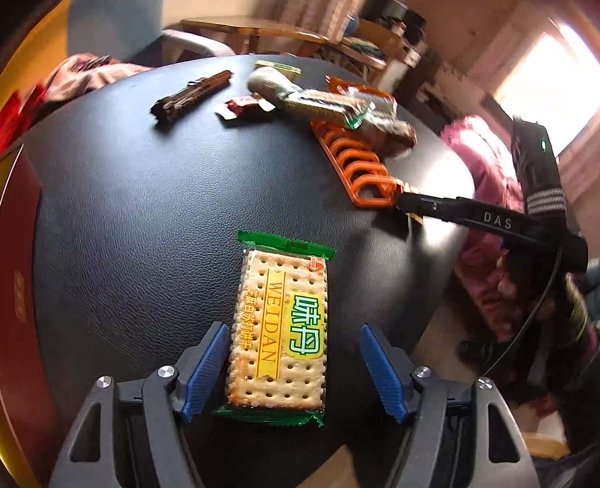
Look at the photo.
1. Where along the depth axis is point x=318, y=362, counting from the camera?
About 10.4 cm.
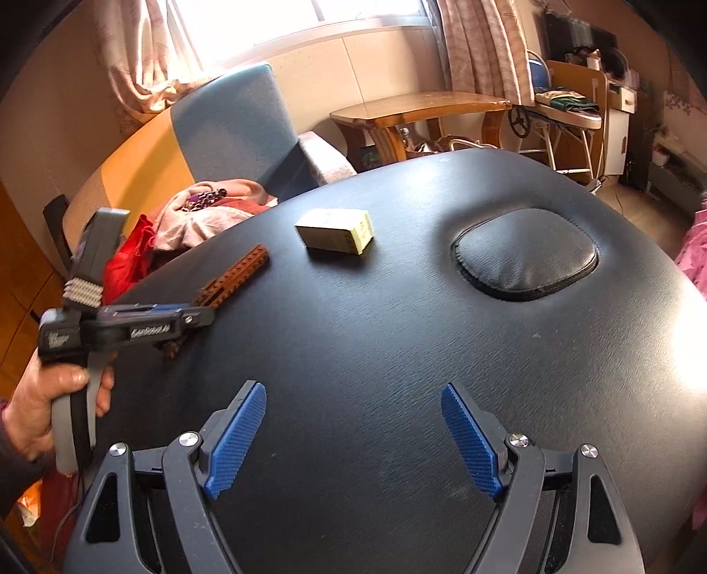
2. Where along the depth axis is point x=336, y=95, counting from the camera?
About 92.4 cm.
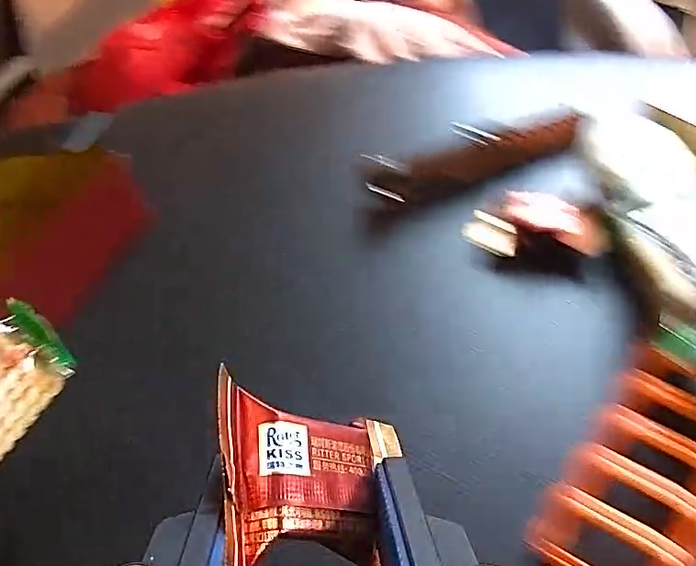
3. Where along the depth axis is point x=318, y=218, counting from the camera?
About 33.6 cm.
